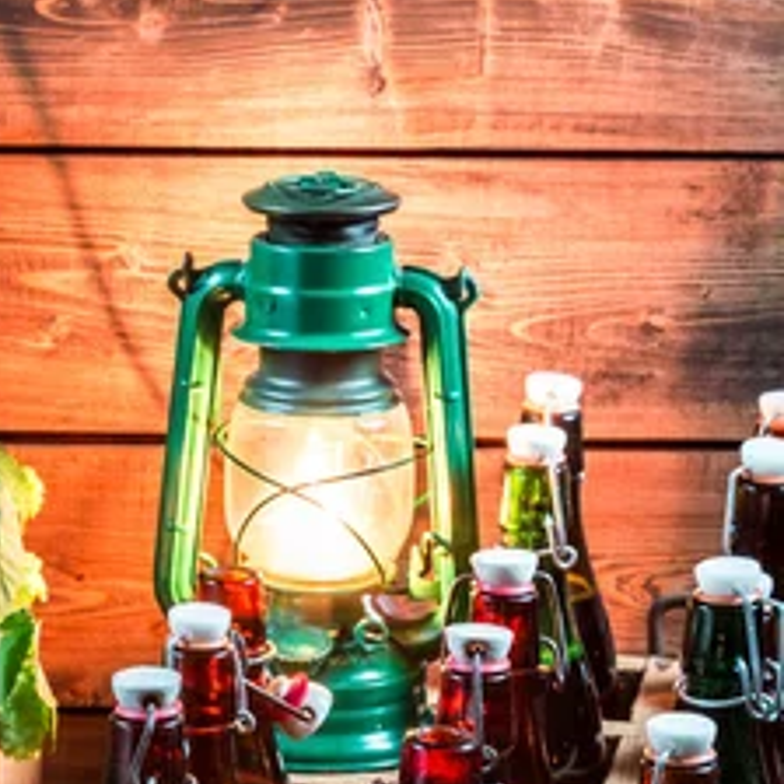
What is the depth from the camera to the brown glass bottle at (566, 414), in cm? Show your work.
Edges: (564, 371), (605, 704)
Physical size parallel to the image plane ≈ 20.8 cm
Apparent size = √((605 − 564)² + (704 − 371)²) = 336 px
Focal length ≈ 2800 px
Depth = focal length × physical size / apparent size = 2800 × 20.8 / 336 = 173.3 cm
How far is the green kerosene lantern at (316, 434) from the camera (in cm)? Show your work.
Edges: (334, 170), (304, 769)
Physical size parallel to the image plane ≈ 36.7 cm
Apparent size = √((334 − 304)² + (769 − 170)²) = 600 px
Depth = focal length × physical size / apparent size = 2800 × 36.7 / 600 = 171.3 cm
